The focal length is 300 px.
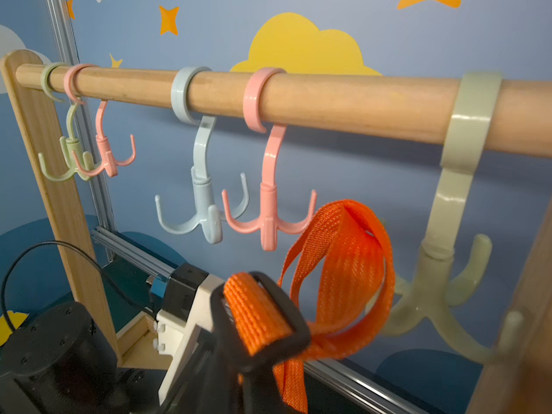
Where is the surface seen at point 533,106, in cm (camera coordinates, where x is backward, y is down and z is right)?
(-13.1, -3.8, 10.0)

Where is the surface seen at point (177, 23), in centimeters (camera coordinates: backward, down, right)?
(-47.7, -30.4, -17.6)

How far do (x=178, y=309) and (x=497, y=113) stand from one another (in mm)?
223

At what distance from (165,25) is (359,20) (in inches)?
13.46

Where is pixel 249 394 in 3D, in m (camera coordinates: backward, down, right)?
(-0.069, 0.038, -0.007)

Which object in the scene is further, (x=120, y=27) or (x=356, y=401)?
(x=120, y=27)

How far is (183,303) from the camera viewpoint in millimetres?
228

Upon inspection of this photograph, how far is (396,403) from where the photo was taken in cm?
53.1

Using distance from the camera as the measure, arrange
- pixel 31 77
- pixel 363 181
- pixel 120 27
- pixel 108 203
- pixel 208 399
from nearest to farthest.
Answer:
pixel 208 399, pixel 31 77, pixel 363 181, pixel 120 27, pixel 108 203

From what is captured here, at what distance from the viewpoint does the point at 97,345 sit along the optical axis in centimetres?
23.4

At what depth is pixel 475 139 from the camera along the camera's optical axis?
13.8 centimetres

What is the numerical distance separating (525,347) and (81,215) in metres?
0.519

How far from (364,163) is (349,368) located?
1.192 feet

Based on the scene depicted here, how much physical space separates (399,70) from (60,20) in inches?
29.20

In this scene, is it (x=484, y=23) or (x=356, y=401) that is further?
(x=484, y=23)

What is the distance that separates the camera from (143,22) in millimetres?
508

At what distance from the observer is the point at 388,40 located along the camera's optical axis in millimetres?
360

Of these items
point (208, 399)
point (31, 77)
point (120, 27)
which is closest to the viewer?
point (208, 399)

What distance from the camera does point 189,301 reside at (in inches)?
9.22

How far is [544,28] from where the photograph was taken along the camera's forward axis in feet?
1.004

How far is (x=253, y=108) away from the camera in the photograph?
170 mm

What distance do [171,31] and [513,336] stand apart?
1.860 feet
